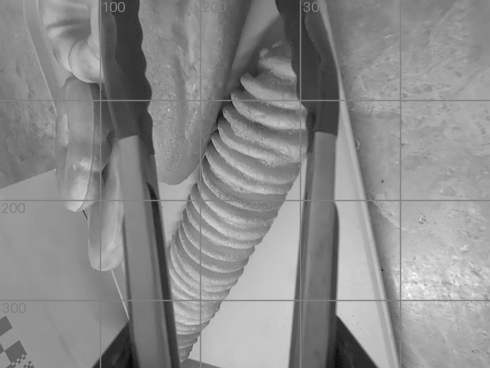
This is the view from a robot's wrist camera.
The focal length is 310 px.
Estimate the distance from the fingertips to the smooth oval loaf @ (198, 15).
Approximately 12.8 cm
